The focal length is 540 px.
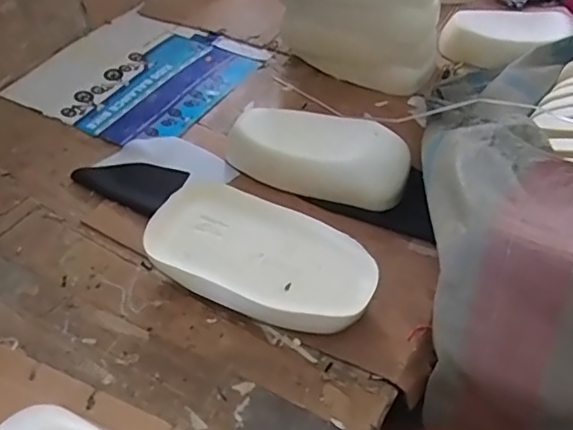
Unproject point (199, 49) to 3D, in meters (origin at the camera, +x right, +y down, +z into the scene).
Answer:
(-0.235, -0.450, 1.475)

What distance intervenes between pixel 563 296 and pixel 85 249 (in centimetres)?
79.6

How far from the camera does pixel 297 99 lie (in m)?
1.324

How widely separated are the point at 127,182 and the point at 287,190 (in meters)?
0.335

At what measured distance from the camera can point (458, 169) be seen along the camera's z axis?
2.669ft

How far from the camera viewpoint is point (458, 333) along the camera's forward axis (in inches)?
30.06

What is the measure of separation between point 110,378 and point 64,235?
1.102 ft

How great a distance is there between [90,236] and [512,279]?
742 mm

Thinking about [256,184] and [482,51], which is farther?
[482,51]

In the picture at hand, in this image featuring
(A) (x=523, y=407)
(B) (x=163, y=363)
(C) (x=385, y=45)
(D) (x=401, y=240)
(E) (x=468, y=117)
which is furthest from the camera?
(C) (x=385, y=45)

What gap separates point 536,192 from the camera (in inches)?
31.68

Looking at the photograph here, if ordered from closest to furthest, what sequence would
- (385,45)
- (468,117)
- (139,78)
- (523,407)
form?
(523,407) → (468,117) → (385,45) → (139,78)

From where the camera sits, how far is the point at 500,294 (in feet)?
2.412

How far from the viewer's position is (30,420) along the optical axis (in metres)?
0.632

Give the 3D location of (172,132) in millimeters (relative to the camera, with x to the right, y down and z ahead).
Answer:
(-258, -188, 1242)

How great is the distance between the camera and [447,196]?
0.795 metres

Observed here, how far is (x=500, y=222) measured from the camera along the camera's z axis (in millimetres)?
747

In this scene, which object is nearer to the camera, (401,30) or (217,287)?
(217,287)

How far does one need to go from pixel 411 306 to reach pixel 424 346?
74 millimetres

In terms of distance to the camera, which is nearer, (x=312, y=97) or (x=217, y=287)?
(x=217, y=287)

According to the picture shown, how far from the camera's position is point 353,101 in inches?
50.93

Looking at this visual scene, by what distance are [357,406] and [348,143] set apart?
0.497 m

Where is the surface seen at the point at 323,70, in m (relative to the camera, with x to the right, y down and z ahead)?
(0.096, -0.377, 1.405)
